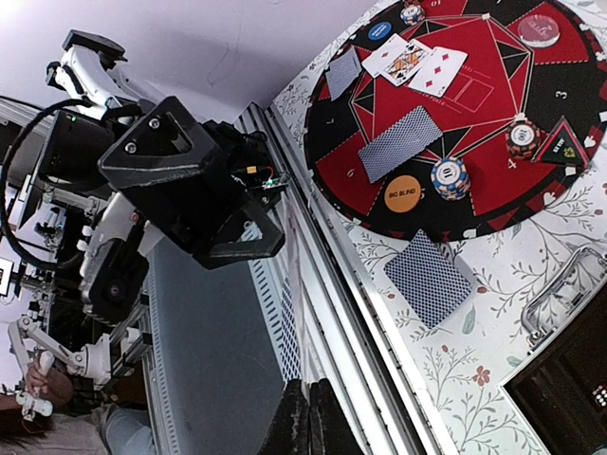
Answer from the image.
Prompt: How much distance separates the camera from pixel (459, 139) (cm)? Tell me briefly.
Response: Pixel (459, 139) is at a depth of 35.1 centimetres.

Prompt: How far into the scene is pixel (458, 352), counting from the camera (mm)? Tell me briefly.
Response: The range from the camera to pixel (458, 352) is 281 millimetres.

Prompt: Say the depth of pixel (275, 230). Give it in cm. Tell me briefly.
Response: Looking through the camera, pixel (275, 230) is about 20.1 centimetres away.

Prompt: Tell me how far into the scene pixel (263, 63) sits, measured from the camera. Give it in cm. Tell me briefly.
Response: Seen from the camera, pixel (263, 63) lies at a depth of 65.1 centimetres.

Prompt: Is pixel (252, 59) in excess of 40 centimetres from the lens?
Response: Yes.

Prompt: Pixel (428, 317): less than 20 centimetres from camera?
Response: No.

